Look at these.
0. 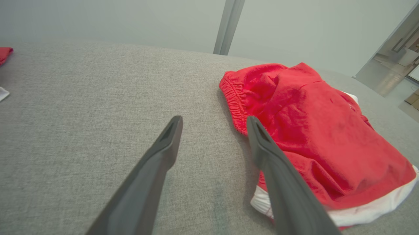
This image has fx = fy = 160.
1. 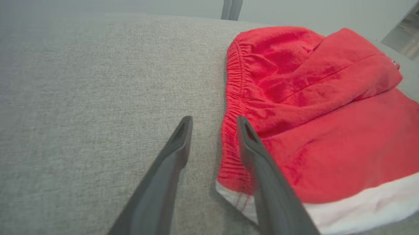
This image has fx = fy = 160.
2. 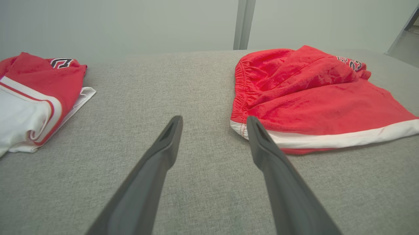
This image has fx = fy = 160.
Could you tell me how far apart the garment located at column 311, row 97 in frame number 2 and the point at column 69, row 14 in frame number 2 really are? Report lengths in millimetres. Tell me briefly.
Approximately 779 mm.
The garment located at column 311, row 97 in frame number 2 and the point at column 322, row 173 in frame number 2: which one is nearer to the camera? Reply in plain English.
The point at column 322, row 173 in frame number 2, I think.
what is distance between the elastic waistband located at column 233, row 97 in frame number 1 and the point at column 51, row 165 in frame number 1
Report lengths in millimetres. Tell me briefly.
Best guess: 138 mm.
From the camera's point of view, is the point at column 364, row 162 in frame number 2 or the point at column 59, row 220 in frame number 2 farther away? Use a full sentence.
The point at column 364, row 162 in frame number 2 is the farther one.
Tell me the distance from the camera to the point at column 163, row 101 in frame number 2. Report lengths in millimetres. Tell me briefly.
That's 239 mm.
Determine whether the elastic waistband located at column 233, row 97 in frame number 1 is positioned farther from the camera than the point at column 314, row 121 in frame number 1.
Yes
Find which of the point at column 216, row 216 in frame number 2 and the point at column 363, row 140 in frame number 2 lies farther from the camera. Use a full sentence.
The point at column 363, row 140 in frame number 2 lies farther out.
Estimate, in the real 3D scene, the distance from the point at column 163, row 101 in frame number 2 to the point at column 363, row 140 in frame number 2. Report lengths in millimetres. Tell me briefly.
Close to 272 mm.
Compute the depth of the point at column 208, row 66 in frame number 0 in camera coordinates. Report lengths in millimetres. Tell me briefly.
Depth: 313 mm.
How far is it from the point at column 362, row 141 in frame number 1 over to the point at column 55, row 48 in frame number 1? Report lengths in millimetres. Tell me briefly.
Somewhere around 300 mm.
